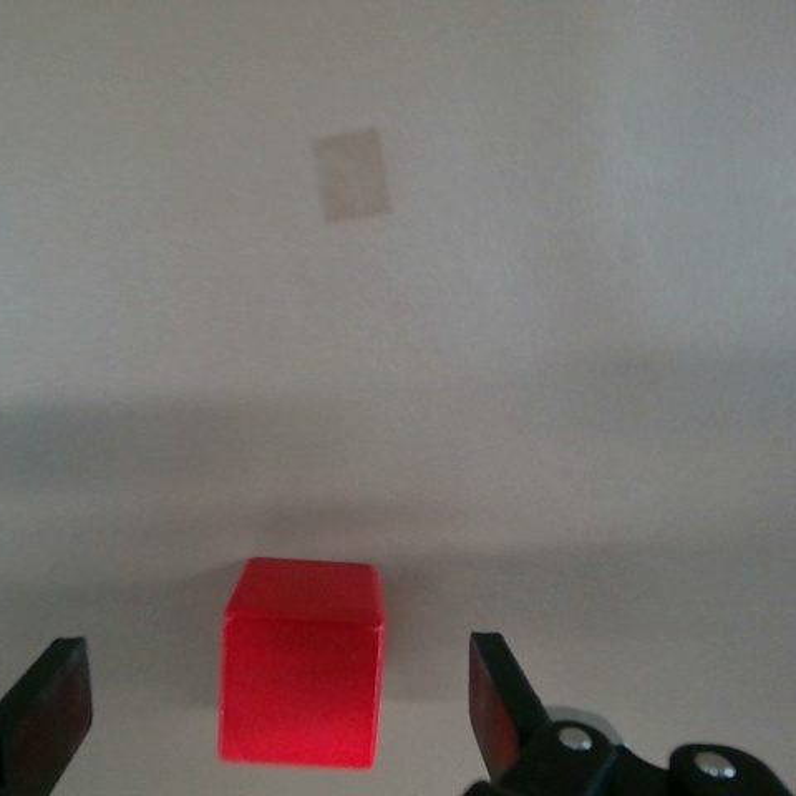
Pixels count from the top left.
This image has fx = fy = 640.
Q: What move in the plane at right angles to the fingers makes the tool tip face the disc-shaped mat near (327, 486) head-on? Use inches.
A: disc-shaped mat not visible
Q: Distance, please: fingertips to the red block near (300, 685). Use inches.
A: around 1.2 inches
